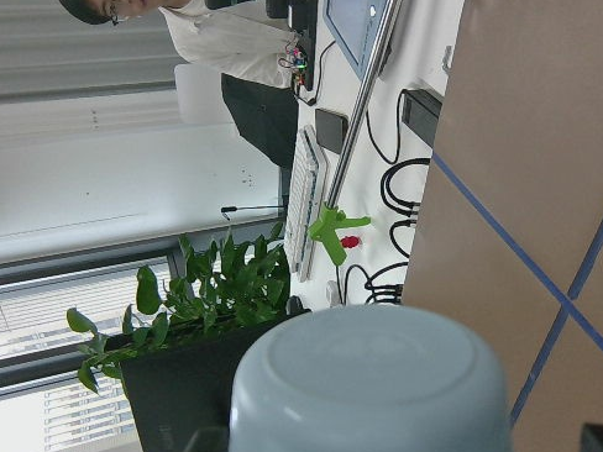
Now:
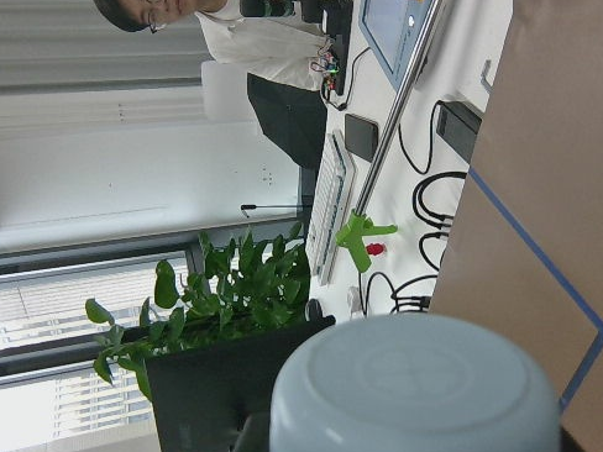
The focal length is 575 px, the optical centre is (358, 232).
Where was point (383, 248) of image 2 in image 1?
[358, 241]
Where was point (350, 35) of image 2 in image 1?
[316, 29]
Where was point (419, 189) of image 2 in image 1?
[386, 178]
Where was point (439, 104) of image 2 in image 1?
[403, 93]
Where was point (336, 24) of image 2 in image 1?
[302, 18]
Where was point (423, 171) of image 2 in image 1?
[392, 160]
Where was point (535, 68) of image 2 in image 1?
[489, 49]
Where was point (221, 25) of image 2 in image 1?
[188, 21]
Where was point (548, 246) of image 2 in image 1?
[510, 224]
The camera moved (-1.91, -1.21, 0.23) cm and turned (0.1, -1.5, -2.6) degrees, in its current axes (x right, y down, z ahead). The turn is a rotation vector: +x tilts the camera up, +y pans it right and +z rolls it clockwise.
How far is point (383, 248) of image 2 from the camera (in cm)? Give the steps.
Match in image 1: (358, 241)
Lens distortion: small
Without the rotation = (358, 241) rotated by (-0.1, 1.5, 2.6) degrees = (373, 242)
Disparity in x = 373 - 383 = -10 px
Pixels from centre = 373 - 358 = 15 px
Depth = (focal length * move right - pixels from centre * move ahead) / disparity = (575 * (-1.91) - 15 * 0.23) / (-10) = (-1098.25 - 3.45) / (-10) = -1101.7 / (-10) = 110.2 cm
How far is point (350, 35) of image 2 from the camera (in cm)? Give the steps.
Match in image 1: (316, 29)
Lens distortion: small
Without the rotation = (316, 29) rotated by (-0.1, 1.5, 2.6) degrees = (340, 29)
Disparity in x = 340 - 350 = -10 px
Pixels from centre = 340 - 358 = -18 px
Depth = (focal length * move right - pixels from centre * move ahead) / disparity = (575 * (-1.91) - (-18) * 0.23) / (-10) = (-1098.25 - (-4.14)) / (-10) = -1094.11 / (-10) = 109.4 cm
